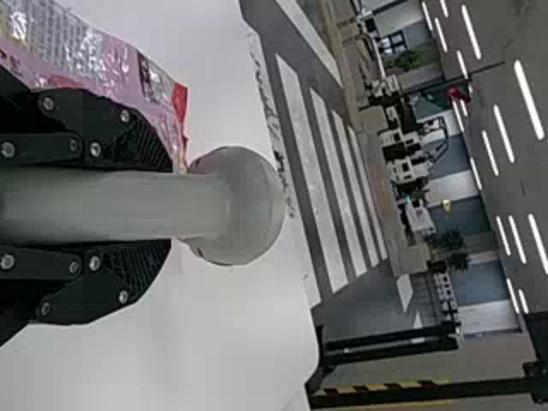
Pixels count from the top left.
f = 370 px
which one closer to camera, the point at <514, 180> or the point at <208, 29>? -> point at <208, 29>
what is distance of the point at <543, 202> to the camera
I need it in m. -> 6.36
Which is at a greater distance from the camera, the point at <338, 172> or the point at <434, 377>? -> point at <338, 172>
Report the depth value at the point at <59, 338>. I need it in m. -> 0.25
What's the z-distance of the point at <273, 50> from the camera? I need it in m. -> 3.41
